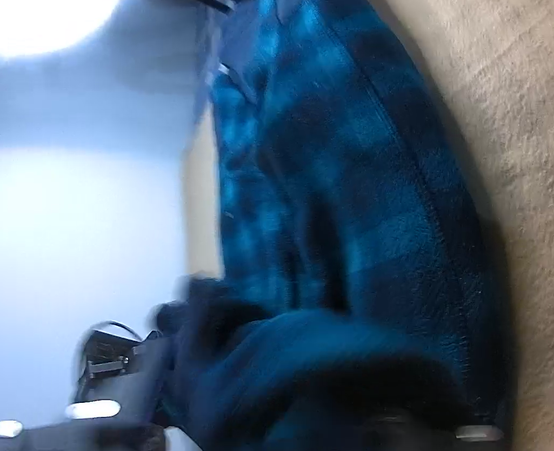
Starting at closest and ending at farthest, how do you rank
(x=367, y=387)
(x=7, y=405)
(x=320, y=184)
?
1. (x=367, y=387)
2. (x=320, y=184)
3. (x=7, y=405)

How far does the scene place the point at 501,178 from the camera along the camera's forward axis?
13.5 cm

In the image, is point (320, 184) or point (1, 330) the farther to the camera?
point (1, 330)

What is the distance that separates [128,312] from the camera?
1.986ft

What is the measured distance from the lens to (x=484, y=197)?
144 millimetres

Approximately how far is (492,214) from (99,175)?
72.3 cm

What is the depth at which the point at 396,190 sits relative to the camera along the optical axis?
5.78 inches

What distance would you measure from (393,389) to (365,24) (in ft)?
0.61

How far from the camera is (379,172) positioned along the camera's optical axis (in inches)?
6.06

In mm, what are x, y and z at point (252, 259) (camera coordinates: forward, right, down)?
(281, -20, 28)

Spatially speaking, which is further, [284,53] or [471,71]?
[284,53]

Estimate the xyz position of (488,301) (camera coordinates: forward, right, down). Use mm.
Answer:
(114, 87, 28)

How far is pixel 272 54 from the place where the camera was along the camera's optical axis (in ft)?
0.71

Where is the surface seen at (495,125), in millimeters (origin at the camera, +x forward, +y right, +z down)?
(137, 111, -52)

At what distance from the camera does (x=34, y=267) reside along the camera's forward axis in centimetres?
54.9

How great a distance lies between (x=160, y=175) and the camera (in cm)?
71.7

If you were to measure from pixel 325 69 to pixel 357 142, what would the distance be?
0.05 m

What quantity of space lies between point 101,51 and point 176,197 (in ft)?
1.64

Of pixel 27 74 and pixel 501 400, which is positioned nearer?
pixel 501 400

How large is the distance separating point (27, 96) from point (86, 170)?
298 mm

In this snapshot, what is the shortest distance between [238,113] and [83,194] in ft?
1.55

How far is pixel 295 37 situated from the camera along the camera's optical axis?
0.658ft

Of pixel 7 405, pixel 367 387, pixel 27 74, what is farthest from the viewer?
pixel 27 74
